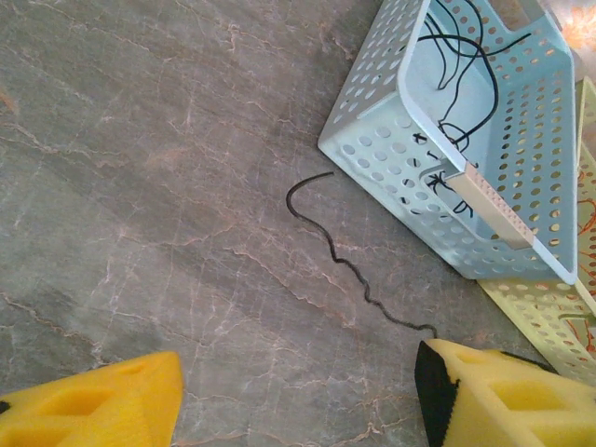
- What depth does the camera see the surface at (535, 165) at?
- 0.345 metres
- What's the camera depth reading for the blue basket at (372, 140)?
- 0.227 metres
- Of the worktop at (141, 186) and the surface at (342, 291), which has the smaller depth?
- The worktop at (141, 186)
